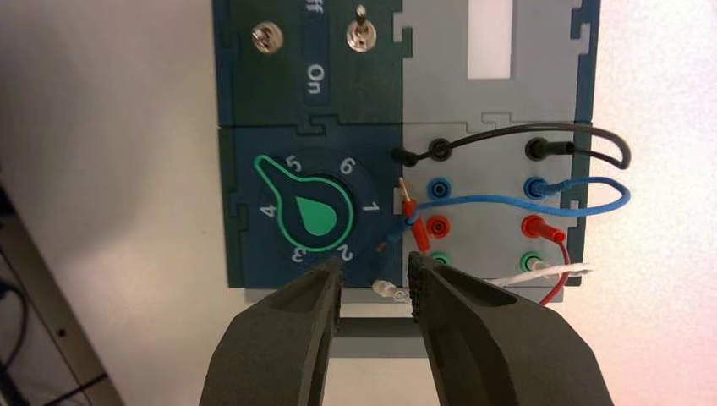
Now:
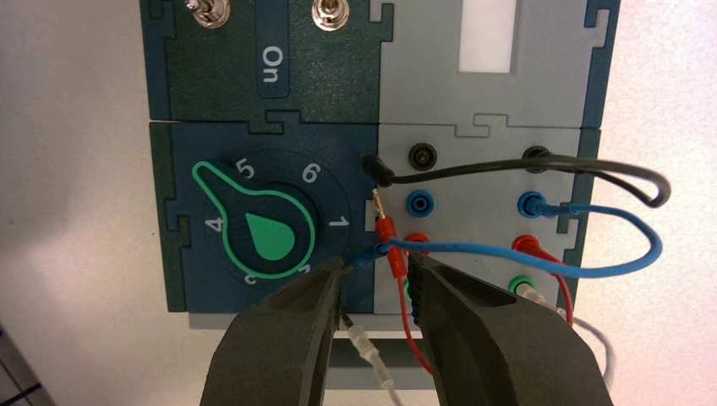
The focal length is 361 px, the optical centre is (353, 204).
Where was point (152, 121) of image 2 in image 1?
[220, 127]
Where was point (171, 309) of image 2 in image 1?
[230, 286]
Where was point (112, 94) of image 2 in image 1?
[176, 113]
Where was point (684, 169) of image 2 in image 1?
[684, 163]
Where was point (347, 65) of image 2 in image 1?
[376, 77]
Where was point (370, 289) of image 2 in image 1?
[399, 265]
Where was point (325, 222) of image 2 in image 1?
[359, 206]
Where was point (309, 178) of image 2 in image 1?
[345, 171]
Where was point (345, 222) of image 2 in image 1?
[376, 207]
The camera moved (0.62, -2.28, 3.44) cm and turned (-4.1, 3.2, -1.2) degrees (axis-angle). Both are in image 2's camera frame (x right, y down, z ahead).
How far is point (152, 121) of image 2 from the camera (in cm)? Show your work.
Match in image 1: (220, 127)
Lens distortion: small
Without the rotation = (220, 127) rotated by (4.1, -3.2, 1.2) degrees = (196, 94)
Parallax in x = 196 - 152 = 44 px
Pixels from centre = 196 - 353 = -157 px
Depth = (focal length * move right - pixels from centre * move ahead) / parallax = (361 * 0.62 - (-157) * 3.44) / 44 = (223.82 - (-540.08)) / 44 = 763.9 / 44 = 17.4 cm
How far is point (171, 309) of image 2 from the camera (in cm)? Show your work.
Match in image 1: (230, 286)
Lens distortion: small
Without the rotation = (230, 286) rotated by (4.1, -3.2, 1.2) degrees = (207, 258)
Parallax in y = 258 - 309 = -51 px
Pixels from centre = 258 - 204 = 54 px
Depth = (focal length * move down - pixels from centre * move ahead) / parallax = (361 * (-2.28) - 54 * 3.44) / (-51) = (-823.08 - 185.76) / (-51) = -1008.84 / (-51) = 19.8 cm
